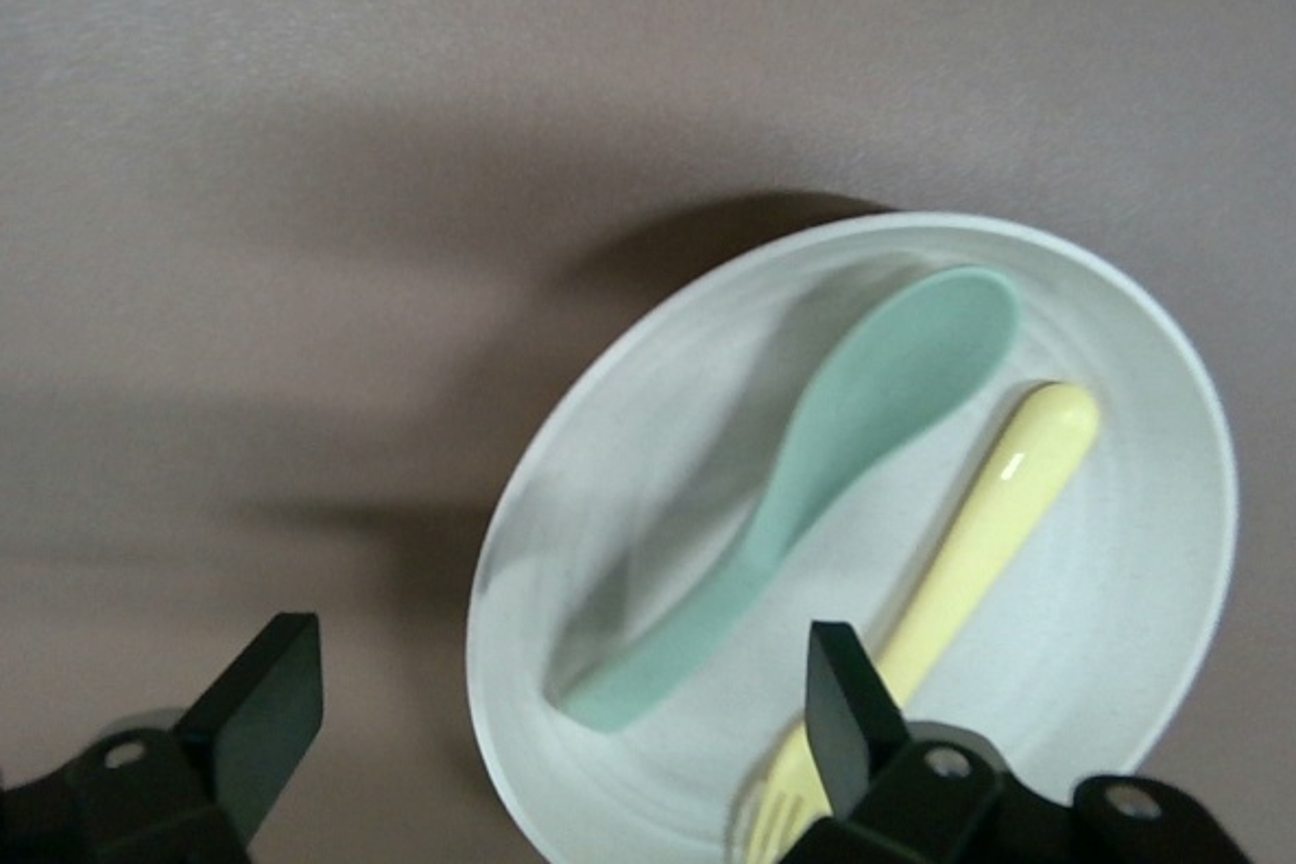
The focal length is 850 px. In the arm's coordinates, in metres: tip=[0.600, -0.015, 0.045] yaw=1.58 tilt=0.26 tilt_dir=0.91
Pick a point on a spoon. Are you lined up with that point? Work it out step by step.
Spoon: at (939, 339)
Spot straight below the gripper: (538, 563)
Gap right in the picture ≈ 0.094 m
Gap up in the picture ≈ 0.053 m
Picture right, in the arm's axes = (cos(yaw), sin(yaw)) = (cos(1.58), sin(1.58)) = (-0.009, 1.000)
Picture up, in the arm's axes = (-sin(yaw), cos(yaw)) = (-1.000, -0.009)
Move = gap right · picture right + gap up · picture up = 0.094 · (-0.009, 1.000) + 0.053 · (-1.000, -0.009) = (-0.054, 0.094) m
Goal = tip + move = (0.600, -0.015) + (-0.054, 0.094) = (0.546, 0.079) m
Distance to move = √((-0.054)² + 0.094²) = 0.108 m
Lined up (within 0.02 m)? 0.108 ≥ 0.02, so no
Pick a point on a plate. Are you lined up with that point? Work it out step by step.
Plate: at (1074, 666)
Spot straight below the gripper: (538, 563)
Gap right in the picture ≈ 0.156 m
Gap up in the picture ≈ -0.054 m
Picture right, in the arm's axes = (cos(yaw), sin(yaw)) = (cos(1.58), sin(1.58)) = (-0.009, 1.000)
Picture up, in the arm's axes = (-sin(yaw), cos(yaw)) = (-1.000, -0.009)
Move = gap right · picture right + gap up · picture up = 0.156 · (-0.009, 1.000) + (-0.054) · (-1.000, -0.009) = (0.053, 0.156) m
Goal = tip + move = (0.600, -0.015) + (0.053, 0.156) = (0.653, 0.141) m
Distance to move = √(0.053² + 0.156²) = 0.165 m
Lined up (within 0.02 m)? 0.165 ≥ 0.02, so no
